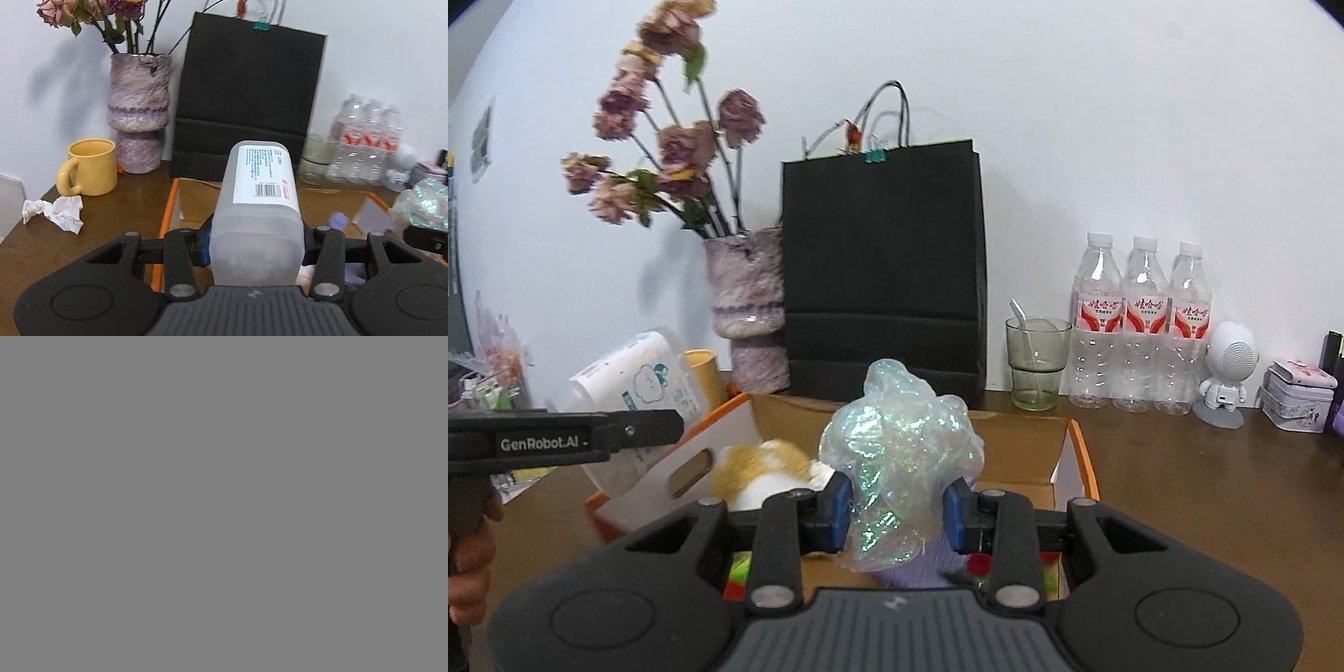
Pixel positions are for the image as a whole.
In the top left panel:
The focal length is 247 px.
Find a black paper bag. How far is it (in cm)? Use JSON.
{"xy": [250, 95], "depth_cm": 43.8}
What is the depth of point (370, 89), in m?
0.572
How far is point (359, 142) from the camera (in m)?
0.564
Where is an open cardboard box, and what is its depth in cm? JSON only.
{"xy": [325, 200], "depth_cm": 39.0}
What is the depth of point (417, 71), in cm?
56.3
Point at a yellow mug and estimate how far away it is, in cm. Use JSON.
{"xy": [91, 170], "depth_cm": 34.7}
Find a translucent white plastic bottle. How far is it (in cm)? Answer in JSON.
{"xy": [260, 200], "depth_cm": 10.6}
